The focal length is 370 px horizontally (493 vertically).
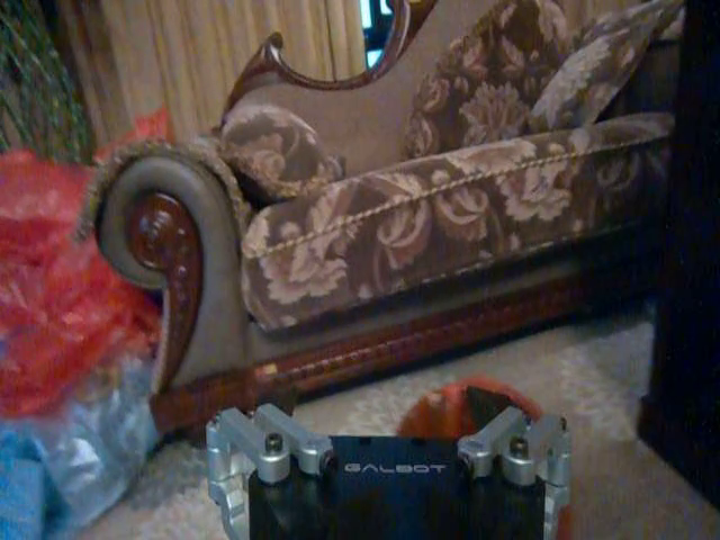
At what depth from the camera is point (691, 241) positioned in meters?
0.67

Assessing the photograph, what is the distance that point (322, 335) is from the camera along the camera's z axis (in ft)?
3.28

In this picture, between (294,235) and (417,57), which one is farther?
(417,57)

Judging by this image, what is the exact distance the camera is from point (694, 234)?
662mm

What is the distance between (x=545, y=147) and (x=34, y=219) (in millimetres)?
1424

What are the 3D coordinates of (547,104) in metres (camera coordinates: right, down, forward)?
(0.690, -0.484, 1.381)

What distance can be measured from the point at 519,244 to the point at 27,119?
2.22 m

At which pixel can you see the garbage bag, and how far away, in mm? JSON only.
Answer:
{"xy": [68, 293], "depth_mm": 972}

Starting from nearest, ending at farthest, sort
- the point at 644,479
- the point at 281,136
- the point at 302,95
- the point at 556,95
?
the point at 644,479
the point at 281,136
the point at 556,95
the point at 302,95

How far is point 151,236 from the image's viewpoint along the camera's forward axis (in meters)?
0.85

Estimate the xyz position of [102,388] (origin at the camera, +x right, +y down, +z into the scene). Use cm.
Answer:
(-66.3, 21.6, 91.8)

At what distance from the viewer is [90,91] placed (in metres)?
2.02

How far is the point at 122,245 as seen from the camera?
843 mm

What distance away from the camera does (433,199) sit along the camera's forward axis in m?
0.90

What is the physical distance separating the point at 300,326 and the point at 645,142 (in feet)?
3.30

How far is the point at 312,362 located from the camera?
998mm

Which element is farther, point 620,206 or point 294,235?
point 620,206

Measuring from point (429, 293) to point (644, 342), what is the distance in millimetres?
642
